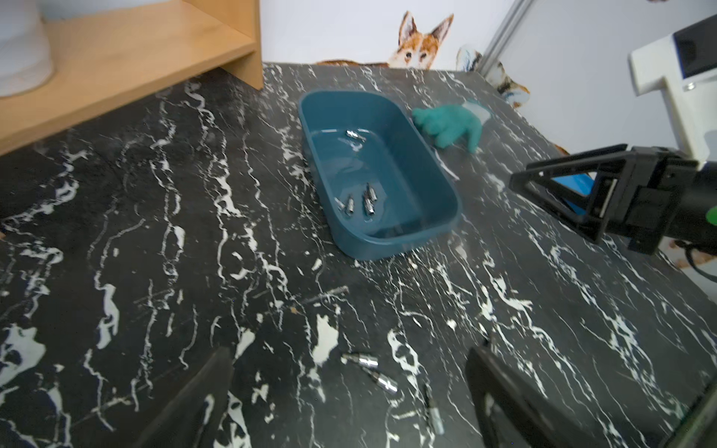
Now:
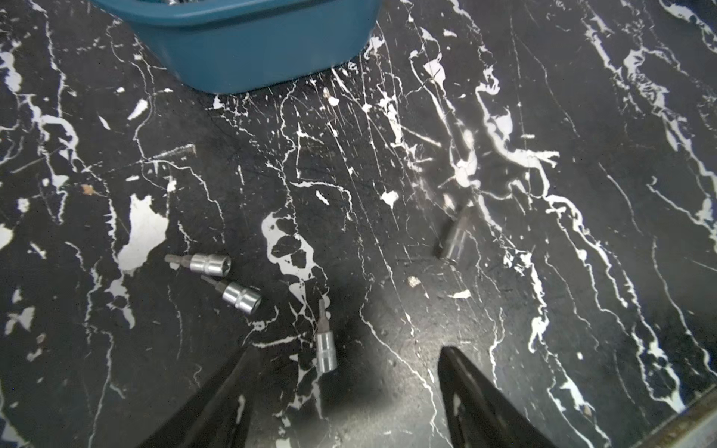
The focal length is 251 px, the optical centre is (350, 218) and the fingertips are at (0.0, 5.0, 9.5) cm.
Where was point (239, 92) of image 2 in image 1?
[368, 259]
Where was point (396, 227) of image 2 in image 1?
[458, 342]
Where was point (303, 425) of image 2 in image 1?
out of view
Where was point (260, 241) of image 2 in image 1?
[388, 347]
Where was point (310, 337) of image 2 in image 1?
[423, 412]
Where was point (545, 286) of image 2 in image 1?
[543, 384]
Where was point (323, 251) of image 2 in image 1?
[422, 355]
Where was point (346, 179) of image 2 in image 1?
[428, 311]
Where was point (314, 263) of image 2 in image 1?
[418, 363]
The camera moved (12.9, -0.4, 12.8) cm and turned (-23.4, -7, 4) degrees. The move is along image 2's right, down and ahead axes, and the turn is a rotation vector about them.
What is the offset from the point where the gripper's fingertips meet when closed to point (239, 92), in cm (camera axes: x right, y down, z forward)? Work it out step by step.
In image 1: (368, 259)
Lens distortion: small
With the camera's turn undone = (368, 259) rotated by (23.4, 7, -4) degrees = (400, 152)
Shift in x = 400 − 239 = 161 px
Pixels from centre = 400 − 350 = 50 px
Depth = (focal length × move right − pixels from centre × move ahead) / shift = (251 × 12.9 − 50 × 12.8) / 161 = (3237.9 − 640) / 161 = 2597.9 / 161 = 16.1 cm
Right of the camera ≈ -7.1 cm
Down from the camera ≈ -7.5 cm
Offset = (right, down, depth) − fingertips = (-7.1, -7.5, 16.1) − (0.0, 5.0, 9.5) = (-7.1, -12.5, 6.6) cm
Between the fingers? no
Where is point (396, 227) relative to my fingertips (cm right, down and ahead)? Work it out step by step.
In image 1: (458, 342)
Lens distortion: small
With the camera's turn undone = (458, 342) rotated by (23.4, 7, -4) degrees = (488, 226)
Shift in x = 488 − 396 = 92 px
Pixels from centre = 488 − 350 = 138 px
Depth = (focal length × move right − pixels from centre × move ahead) / shift = (251 × 12.9 − 138 × 12.8) / 92 = (3237.9 − 1766.4) / 92 = 1471.5 / 92 = 16.0 cm
Right of the camera = (x − centre x) × depth / focal length = (396 − 350) × 16.0 / 251 = 2.9 cm
Down from the camera = (y − centre y) × depth / focal length = (227 − 218) × 16.0 / 251 = 0.6 cm
Offset = (right, down, depth) − fingertips = (2.9, 0.6, 16.0) − (0.0, 5.0, 9.5) = (2.9, -4.4, 6.5) cm
Between the fingers? no
